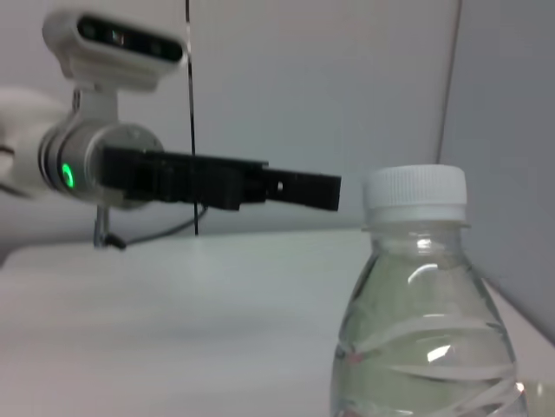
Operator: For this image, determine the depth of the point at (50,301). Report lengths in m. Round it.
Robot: ~0.60 metres
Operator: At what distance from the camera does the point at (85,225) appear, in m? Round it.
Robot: ~0.72 metres
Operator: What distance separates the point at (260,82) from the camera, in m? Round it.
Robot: ~0.71 metres
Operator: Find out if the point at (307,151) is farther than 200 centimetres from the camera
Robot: no
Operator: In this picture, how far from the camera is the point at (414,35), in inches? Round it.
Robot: ~28 inches
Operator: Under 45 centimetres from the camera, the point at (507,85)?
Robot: no
